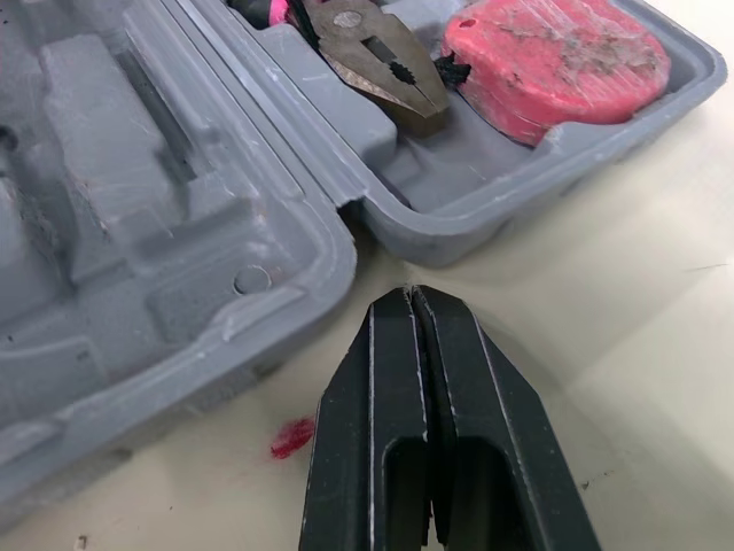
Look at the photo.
Query: Checking: how far is the spot at pixel (506, 239) from my camera right now, in millimeters? Just the number.
Result: 115
Query: Depth reading at the spot at pixel (119, 375), in millimeters? Just the number.
Result: 87
Query: Give the depth of the spot at pixel (546, 88) relative to the camera. (in millimeters) Just the number.
Result: 115
